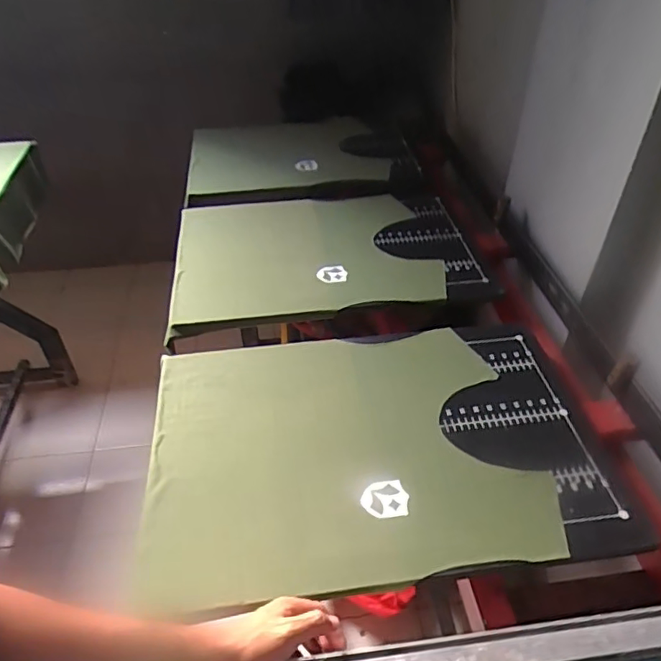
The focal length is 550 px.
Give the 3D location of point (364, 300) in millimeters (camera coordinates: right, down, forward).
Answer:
(59, -52, 949)

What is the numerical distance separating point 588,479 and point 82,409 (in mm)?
1533

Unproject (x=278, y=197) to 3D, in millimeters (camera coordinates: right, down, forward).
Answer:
(-116, -298, 1219)

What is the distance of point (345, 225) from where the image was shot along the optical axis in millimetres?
1112

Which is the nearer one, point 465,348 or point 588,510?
point 588,510

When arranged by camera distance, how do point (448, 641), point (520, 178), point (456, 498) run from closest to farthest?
point (448, 641), point (456, 498), point (520, 178)

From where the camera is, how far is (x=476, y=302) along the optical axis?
37.03 inches

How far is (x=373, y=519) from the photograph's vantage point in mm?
646

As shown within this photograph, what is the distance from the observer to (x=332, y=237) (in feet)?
3.531

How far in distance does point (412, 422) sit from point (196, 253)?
56.2 cm

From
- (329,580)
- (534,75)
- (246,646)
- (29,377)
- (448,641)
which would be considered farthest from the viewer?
(29,377)

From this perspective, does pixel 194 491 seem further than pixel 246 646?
Yes

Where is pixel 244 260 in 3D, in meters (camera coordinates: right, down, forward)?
(-0.165, -0.135, 1.050)

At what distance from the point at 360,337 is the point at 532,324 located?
0.288 metres

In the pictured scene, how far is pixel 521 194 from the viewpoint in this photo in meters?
1.109

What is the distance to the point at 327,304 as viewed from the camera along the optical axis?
94.9cm

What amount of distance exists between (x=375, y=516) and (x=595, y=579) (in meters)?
0.308

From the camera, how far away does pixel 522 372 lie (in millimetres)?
821

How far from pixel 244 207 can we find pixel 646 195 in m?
0.758

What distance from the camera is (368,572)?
59.8 centimetres

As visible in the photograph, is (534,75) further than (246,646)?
Yes

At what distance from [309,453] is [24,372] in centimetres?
139.5

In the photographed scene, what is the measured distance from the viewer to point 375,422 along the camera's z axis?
0.756 metres
